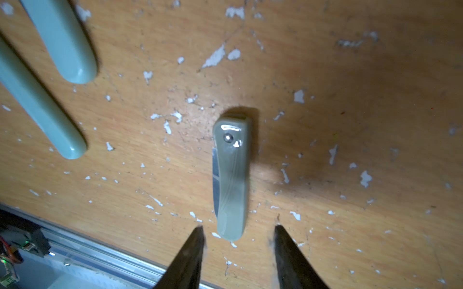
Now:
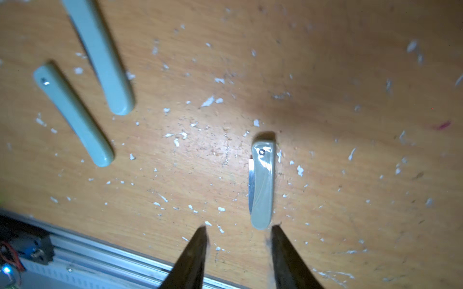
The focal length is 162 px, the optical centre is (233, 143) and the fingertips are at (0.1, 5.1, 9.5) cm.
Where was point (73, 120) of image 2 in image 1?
[17, 92]
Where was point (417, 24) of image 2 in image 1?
out of view
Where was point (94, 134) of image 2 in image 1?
[51, 114]
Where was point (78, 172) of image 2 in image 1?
[50, 163]
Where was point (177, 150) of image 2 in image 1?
[170, 140]
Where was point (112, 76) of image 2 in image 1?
[52, 16]
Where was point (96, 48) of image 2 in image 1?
out of view
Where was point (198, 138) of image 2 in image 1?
[200, 122]
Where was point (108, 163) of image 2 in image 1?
[78, 154]
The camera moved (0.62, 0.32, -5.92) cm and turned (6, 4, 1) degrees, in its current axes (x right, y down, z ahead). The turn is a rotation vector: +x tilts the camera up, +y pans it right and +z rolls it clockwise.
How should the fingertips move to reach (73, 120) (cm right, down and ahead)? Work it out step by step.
Match in image 1: (17, 92)
Lens distortion: small
Corrected for the turn = (17, 92) rotated by (-6, -4, -1) degrees = (-12, 110)
Disparity in x = -12 - 73 = -85 px
Pixels from centre = -12 - 233 = -245 px
Depth = (focal length * move right - pixels from centre * move ahead) / disparity = (162 * 0.62 - (-245) * (-5.92)) / (-85) = (100.44 - 1450.4) / (-85) = -1349.96 / (-85) = 15.9 cm
Right of the camera: about -15.7 cm
Down from the camera: about -2.1 cm
Offset = (right, down, depth) - fingertips = (-15.7, -2.1, 15.9) - (0.1, 5.1, 9.5) = (-15.8, -7.2, 6.4) cm
Would the fingertips close on that exact spot? no
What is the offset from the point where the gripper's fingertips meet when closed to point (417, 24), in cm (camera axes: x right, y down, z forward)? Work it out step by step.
Match in image 1: out of view, so can't triangulate
Estimated depth: about 10.6 cm
Right of the camera: about 12.1 cm
Down from the camera: about -7.3 cm
Offset = (right, down, depth) - fingertips = (12.1, -7.3, 10.6) - (0.1, 5.1, 9.5) = (12.0, -12.4, 1.1) cm
Would the fingertips close on that exact spot? no
